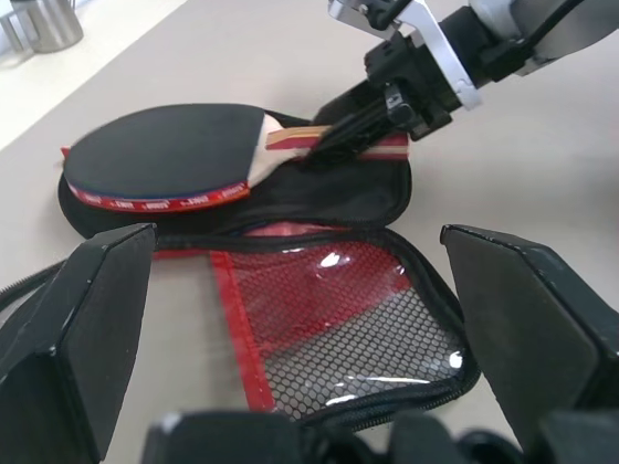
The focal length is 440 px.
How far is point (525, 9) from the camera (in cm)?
22.5
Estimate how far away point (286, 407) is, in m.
0.200
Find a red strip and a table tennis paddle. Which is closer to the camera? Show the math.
Red strip: pixel (234, 192), depth ≈ 28.7 cm
Table tennis paddle: pixel (244, 143), depth ≈ 32.1 cm
Depths: 28.7 < 32.1
Closer to the camera: red strip
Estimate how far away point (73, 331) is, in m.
0.061
